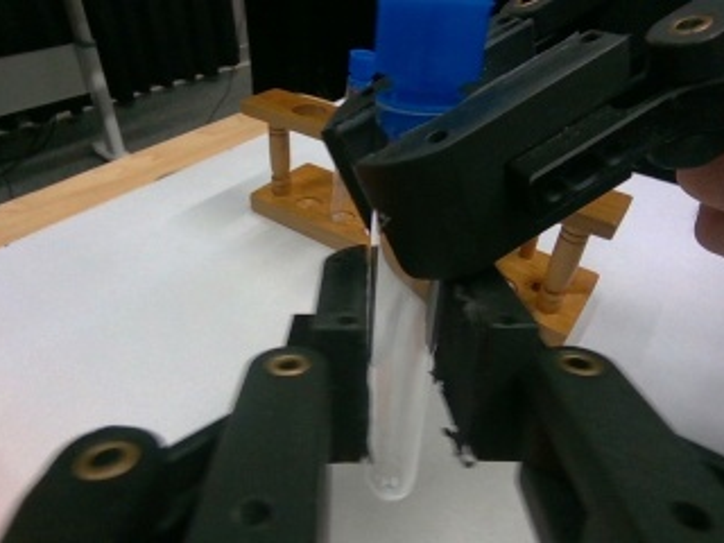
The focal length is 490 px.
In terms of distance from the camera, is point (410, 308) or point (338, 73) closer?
point (410, 308)

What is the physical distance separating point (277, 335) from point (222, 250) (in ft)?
0.300

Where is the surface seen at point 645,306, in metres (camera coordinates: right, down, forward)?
(0.178, 0.022, 0.309)

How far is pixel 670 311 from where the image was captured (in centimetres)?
30.7

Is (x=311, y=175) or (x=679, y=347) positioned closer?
(x=679, y=347)

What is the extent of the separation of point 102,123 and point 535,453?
186.4 cm

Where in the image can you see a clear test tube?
[399,383]

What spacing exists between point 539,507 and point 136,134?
2.120 metres

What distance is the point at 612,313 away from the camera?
30.4cm

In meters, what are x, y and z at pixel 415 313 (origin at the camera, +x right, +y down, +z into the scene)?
(0.009, 0.007, 0.084)

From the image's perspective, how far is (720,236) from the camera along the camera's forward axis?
0.136m

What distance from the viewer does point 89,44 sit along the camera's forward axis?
1.471 m

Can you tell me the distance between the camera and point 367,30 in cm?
113.6

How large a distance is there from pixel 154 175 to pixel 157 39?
2.013 meters

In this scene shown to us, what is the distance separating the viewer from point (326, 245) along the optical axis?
0.346 metres

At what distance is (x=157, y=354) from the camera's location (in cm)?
26.4

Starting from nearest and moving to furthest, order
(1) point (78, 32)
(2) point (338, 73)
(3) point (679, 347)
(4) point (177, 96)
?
(3) point (679, 347) → (2) point (338, 73) → (1) point (78, 32) → (4) point (177, 96)

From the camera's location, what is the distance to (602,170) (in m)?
0.080
